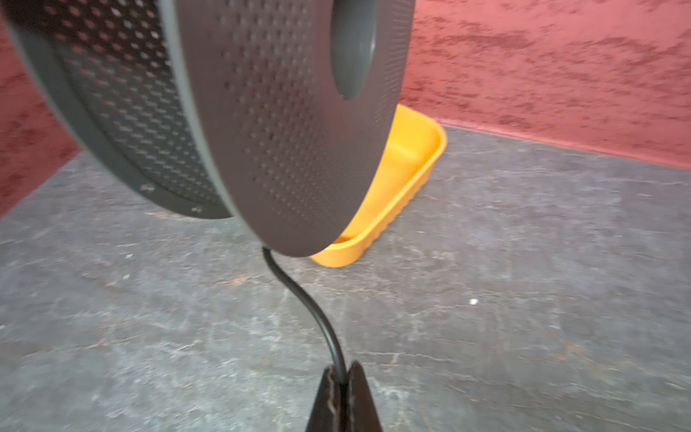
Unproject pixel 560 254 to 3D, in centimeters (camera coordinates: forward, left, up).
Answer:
(36.0, -25.7, -4.3)

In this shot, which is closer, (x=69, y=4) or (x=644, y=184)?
(x=69, y=4)

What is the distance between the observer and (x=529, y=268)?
350 mm

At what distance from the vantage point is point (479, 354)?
0.983 ft

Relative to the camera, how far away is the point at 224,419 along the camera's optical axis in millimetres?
274

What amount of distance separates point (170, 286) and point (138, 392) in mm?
107

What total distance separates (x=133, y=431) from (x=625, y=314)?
1.652 feet

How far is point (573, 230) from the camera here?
0.378m

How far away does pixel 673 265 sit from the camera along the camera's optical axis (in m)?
0.348

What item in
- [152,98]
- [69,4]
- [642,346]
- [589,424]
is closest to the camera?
[69,4]

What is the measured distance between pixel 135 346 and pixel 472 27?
55.7 cm

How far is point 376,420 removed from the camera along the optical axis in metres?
0.072

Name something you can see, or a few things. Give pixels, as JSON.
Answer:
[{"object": "grey perforated-flange spool", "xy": [286, 121]}]

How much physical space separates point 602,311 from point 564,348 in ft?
0.214

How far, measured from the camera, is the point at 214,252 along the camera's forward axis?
378mm

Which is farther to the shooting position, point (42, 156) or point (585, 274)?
point (42, 156)

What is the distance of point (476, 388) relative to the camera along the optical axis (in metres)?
0.283

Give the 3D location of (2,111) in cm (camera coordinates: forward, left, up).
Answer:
(44.5, 53.7, 15.2)
